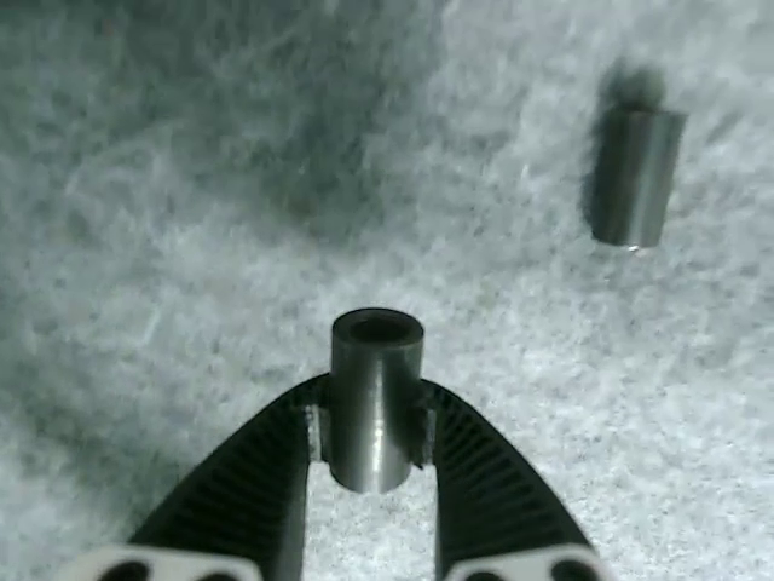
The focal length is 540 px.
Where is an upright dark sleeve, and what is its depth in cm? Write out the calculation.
Pixel: (377, 392)
Edges: (365, 309), (375, 491)
Size in pixels = √((375 - 365)² + (491 - 309)²) = 182 px
Actual size ≈ 3.7 cm
Depth = focal length · actual size / size in pixels = 540 · 3.7 / 182 = 11.0 cm
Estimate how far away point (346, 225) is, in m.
0.155
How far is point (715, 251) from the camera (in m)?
0.159
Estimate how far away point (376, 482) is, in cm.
11.1
